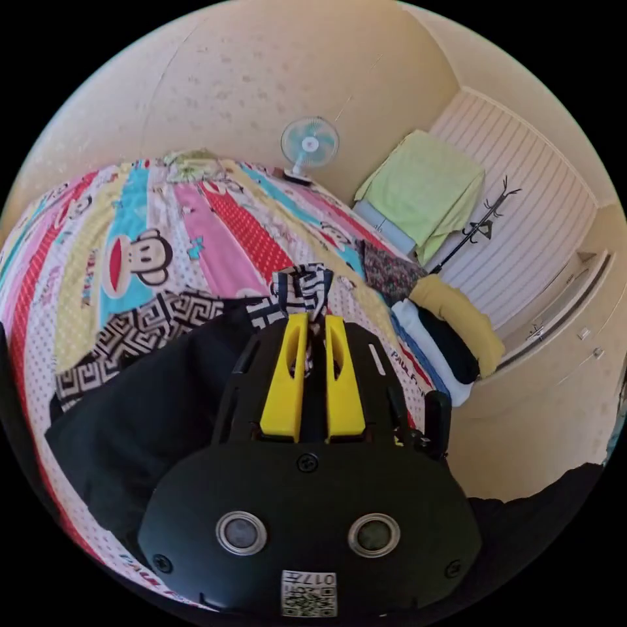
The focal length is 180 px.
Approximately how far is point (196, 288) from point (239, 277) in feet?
0.31

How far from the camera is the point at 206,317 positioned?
11.16 inches

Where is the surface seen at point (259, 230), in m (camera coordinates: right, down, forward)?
(-0.175, -0.273, 0.513)

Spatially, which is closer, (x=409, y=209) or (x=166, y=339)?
(x=166, y=339)

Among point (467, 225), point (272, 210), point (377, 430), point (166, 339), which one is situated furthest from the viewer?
point (467, 225)

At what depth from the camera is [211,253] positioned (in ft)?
1.26

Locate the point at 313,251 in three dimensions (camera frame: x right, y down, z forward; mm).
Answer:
(-10, -219, 568)

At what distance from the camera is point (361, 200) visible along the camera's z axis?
6.140 feet

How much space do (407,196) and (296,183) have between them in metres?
1.25

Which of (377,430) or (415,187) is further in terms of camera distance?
(415,187)

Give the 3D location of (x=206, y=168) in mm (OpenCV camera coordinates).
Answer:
(-531, -730, 613)

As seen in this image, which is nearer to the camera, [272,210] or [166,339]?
[166,339]

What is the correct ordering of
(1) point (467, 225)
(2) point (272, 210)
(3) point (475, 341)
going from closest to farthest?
(3) point (475, 341) → (2) point (272, 210) → (1) point (467, 225)

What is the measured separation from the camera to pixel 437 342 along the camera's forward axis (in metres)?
0.46

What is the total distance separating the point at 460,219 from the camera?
1420 millimetres

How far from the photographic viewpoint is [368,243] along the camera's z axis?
775 millimetres

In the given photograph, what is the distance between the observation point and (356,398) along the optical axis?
7.2 cm

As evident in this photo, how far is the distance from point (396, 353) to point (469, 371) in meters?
0.22

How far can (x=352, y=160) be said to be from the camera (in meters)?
1.45

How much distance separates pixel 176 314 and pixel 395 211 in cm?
213.2

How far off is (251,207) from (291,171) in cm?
85.5

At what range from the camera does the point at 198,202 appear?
495 millimetres

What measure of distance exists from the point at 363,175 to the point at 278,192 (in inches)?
59.16
